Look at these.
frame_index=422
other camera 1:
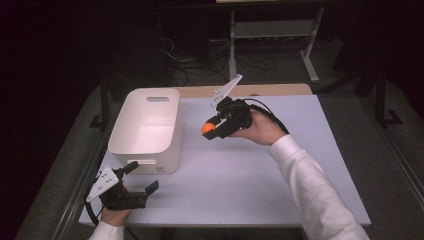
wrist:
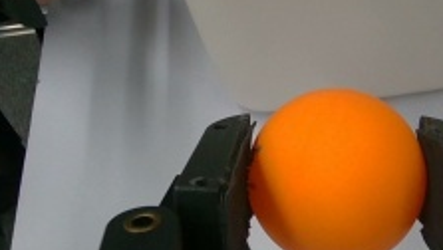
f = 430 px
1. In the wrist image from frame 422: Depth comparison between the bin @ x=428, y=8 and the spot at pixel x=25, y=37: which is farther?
spot at pixel x=25, y=37
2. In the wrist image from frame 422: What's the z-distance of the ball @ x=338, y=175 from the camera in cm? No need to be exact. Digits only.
7
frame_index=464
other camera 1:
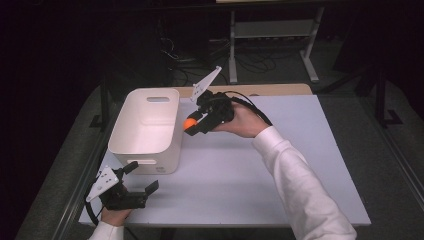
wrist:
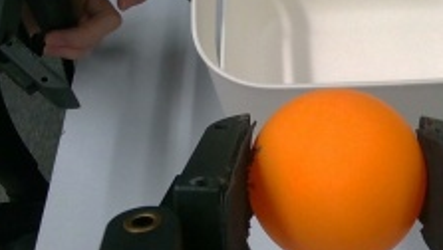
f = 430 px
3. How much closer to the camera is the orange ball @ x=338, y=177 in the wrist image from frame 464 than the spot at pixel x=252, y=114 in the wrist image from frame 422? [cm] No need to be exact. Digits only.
22
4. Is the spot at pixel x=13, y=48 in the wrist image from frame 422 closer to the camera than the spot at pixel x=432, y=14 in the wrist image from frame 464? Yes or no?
no
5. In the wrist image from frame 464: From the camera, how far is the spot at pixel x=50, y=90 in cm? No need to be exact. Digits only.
22
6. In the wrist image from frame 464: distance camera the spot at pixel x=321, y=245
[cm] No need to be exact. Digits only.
8
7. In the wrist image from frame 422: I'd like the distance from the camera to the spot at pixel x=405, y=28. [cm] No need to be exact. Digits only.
21
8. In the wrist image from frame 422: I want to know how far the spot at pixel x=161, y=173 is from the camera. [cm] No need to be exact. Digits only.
30
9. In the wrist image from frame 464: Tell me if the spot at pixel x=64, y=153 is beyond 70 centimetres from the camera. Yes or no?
no
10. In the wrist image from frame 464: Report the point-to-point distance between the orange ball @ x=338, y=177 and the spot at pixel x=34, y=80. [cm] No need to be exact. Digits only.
18
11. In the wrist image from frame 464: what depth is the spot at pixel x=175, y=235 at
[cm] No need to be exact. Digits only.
7
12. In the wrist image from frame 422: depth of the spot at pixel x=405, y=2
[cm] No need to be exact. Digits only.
20
